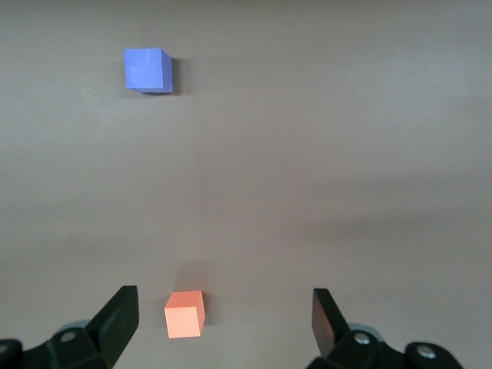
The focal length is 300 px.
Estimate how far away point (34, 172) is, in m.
0.56
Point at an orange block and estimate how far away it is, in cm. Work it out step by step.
Location: (185, 309)
Edges: (183, 291), (186, 336)
Apparent size = √((186 - 183)² + (336 - 291)²) = 45 px
Actual size ≈ 8.4 cm
Depth = focal length × actual size / apparent size = 300 × 8.4 / 45 = 56.0 cm
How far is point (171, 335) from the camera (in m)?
0.56
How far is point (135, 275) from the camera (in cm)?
60.3
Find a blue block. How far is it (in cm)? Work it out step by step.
Location: (147, 65)
Edges: (125, 70), (171, 70)
Apparent size = 171 - 125 = 46 px
Actual size ≈ 7.4 cm
Depth = focal length × actual size / apparent size = 300 × 7.4 / 46 = 48.3 cm
